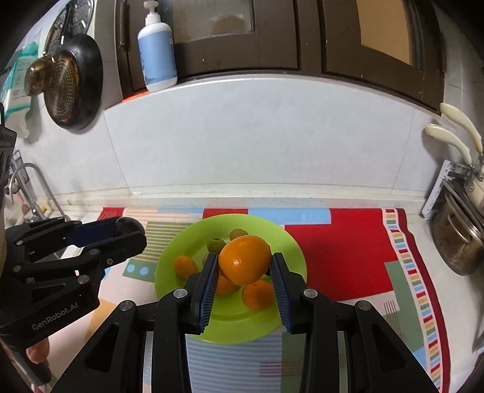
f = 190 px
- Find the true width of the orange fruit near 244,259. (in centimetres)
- The orange fruit near 244,259: about 3.3cm.
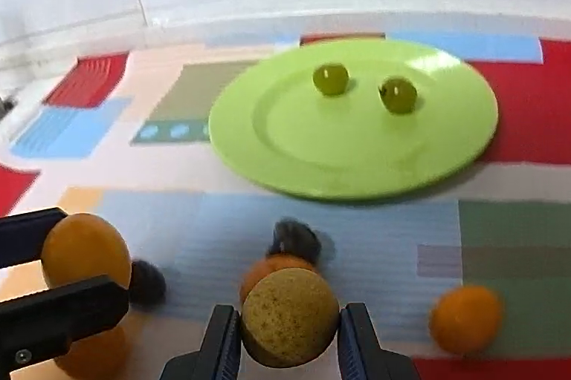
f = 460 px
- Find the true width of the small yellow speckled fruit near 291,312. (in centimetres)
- The small yellow speckled fruit near 291,312: about 2.4cm.
